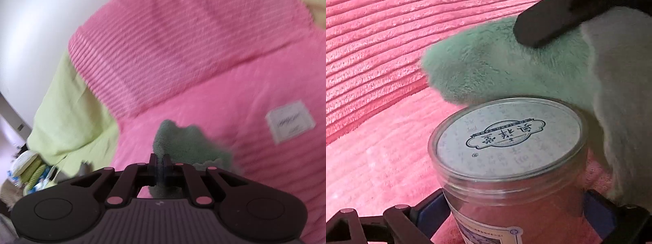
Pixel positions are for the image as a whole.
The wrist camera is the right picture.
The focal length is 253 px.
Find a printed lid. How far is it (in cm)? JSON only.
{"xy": [509, 139], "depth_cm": 11.1}
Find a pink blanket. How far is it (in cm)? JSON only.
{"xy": [348, 178], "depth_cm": 24.4}
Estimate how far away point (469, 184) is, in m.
0.098
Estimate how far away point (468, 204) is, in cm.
10.3
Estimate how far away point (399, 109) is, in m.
0.369
